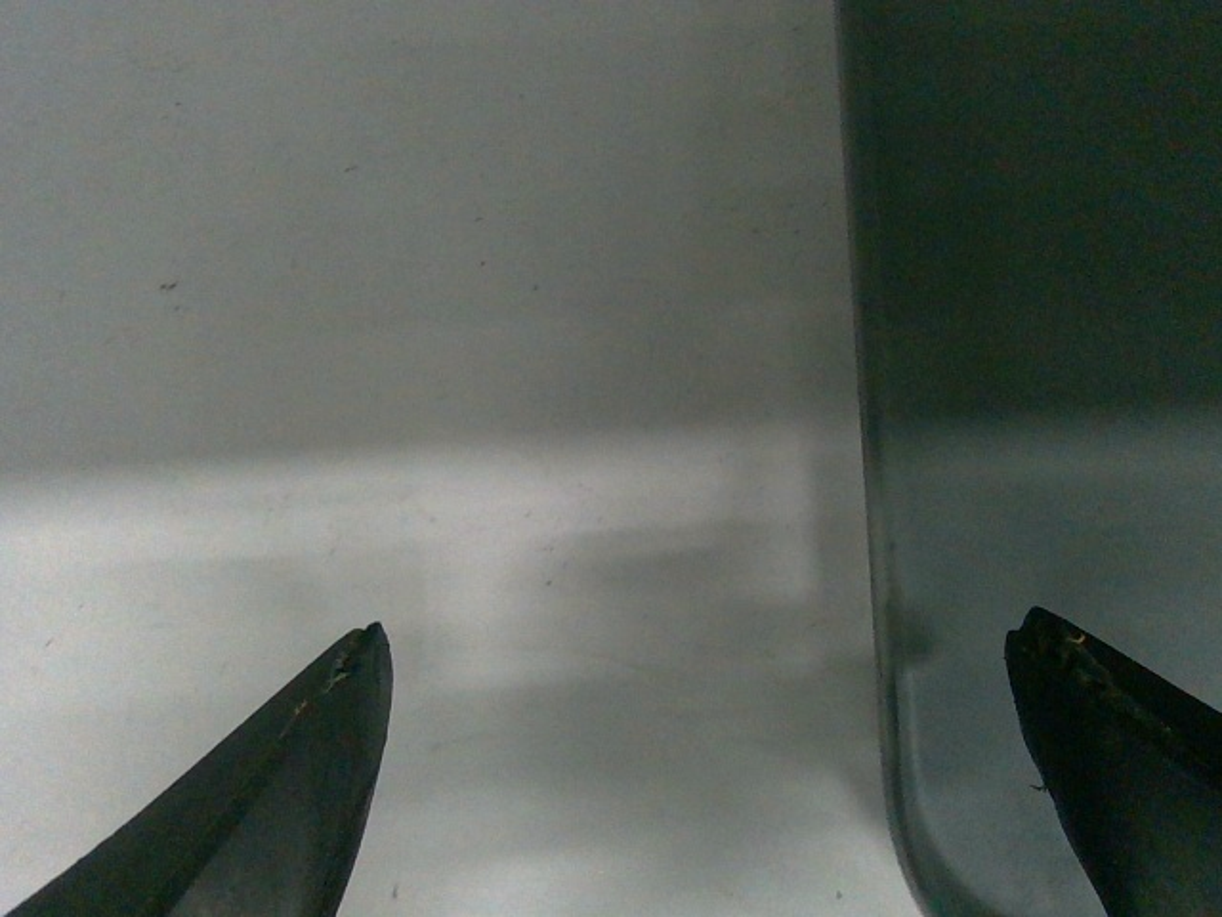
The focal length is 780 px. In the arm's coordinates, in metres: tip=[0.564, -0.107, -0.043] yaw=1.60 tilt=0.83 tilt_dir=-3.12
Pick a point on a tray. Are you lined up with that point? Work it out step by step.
Tray: pixel (1041, 384)
Where the gripper would land if lowered vertically: (687, 655)
Offset right in the picture ≈ 0.056 m
Offset up in the picture ≈ 0.039 m
Picture right, in the arm's axes = (cos(yaw), sin(yaw)) = (cos(1.60), sin(1.60)) = (-0.029, 1.000)
Picture up, in the arm's axes = (-sin(yaw), cos(yaw)) = (-1.000, -0.029)
Move = offset right × picture right + offset up × picture up = 0.056 × (-0.029, 1.000) + 0.039 × (-1.000, -0.029) = (-0.041, 0.055) m
Goal = tip + move = (0.564, -0.107) + (-0.041, 0.055) = (0.523, -0.052) m
Distance to move = √((-0.041)² + 0.055²) = 0.069 m
Lined up (within 0.02 m)? 0.069 ≥ 0.02, so no
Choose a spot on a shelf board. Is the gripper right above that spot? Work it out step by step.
Shelf board: pixel (422, 574)
Where the gripper would land if lowered vertically: (687, 655)
Offset right in the picture ≈ -0.041 m
Offset up in the picture ≈ 0.013 m
Picture right, in the arm's axes = (cos(yaw), sin(yaw)) = (cos(1.60), sin(1.60)) = (-0.029, 1.000)
Picture up, in the arm's axes = (-sin(yaw), cos(yaw)) = (-1.000, -0.029)
Move = offset right × picture right + offset up × picture up = -0.041 × (-0.029, 1.000) + 0.013 × (-1.000, -0.029) = (-0.012, -0.041) m
Goal = tip + move = (0.564, -0.107) + (-0.012, -0.041) = (0.552, -0.148) m
Distance to move = √((-0.012)² + (-0.041)²) = 0.043 m
Lined up (within 0.02 m)? 0.043 ≥ 0.02, so no
